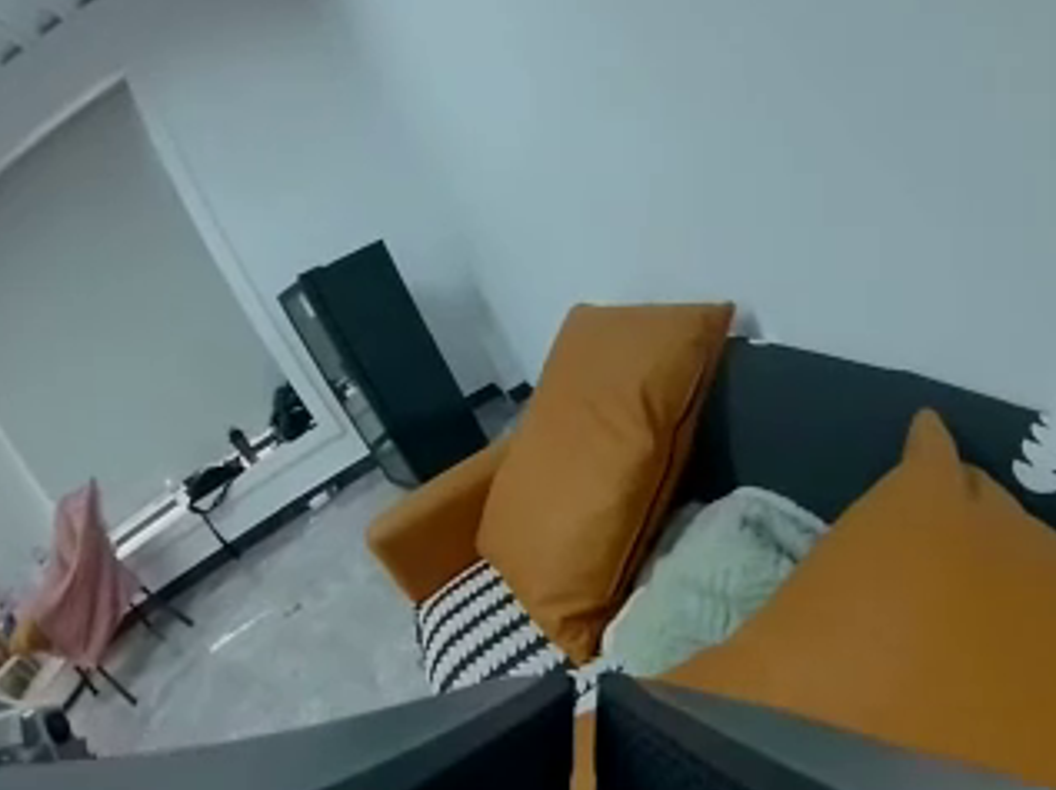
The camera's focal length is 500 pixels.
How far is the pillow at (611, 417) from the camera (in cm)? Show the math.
Actual size ≈ 47.9 cm
Endpoints: (530, 614), (656, 309)
Apparent size = √((656 − 530)² + (614 − 309)²) = 330 px
Depth = focal length × actual size / apparent size = 500 × 47.9 / 330 = 72.6 cm
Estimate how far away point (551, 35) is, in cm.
68.7
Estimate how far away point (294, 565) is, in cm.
219.5
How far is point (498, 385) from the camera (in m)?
2.753
